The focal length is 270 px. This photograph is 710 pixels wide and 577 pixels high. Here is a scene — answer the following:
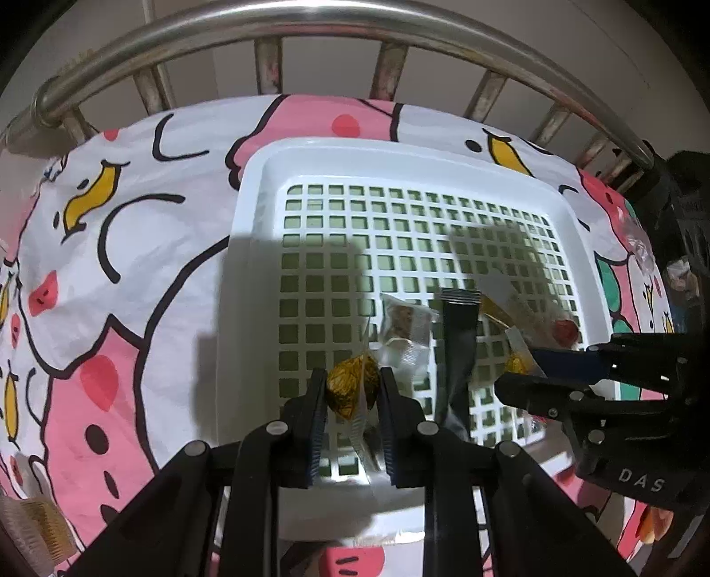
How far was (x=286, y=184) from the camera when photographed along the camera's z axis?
189 mm

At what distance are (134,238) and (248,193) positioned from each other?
10.6cm

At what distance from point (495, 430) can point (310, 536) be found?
0.133m

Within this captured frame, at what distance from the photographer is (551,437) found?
15.2 cm

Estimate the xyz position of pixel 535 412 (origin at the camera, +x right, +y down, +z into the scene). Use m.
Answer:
(0.086, 0.049, 0.100)

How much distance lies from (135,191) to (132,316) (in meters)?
0.128

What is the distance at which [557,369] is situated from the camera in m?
0.119

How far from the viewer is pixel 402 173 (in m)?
0.199

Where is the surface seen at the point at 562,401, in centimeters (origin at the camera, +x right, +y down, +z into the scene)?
(9.1, 4.1, 8.7)

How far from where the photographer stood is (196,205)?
18.0 centimetres

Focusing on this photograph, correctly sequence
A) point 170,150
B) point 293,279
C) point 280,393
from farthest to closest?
1. point 170,150
2. point 293,279
3. point 280,393

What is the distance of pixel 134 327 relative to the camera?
0.145m

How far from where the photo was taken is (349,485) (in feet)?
0.431

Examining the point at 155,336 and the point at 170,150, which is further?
the point at 170,150

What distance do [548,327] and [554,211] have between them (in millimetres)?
143

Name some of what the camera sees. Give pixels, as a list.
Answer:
- bedsheet (111, 275)

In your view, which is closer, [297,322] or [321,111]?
[297,322]

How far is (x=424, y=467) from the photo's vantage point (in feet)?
0.220
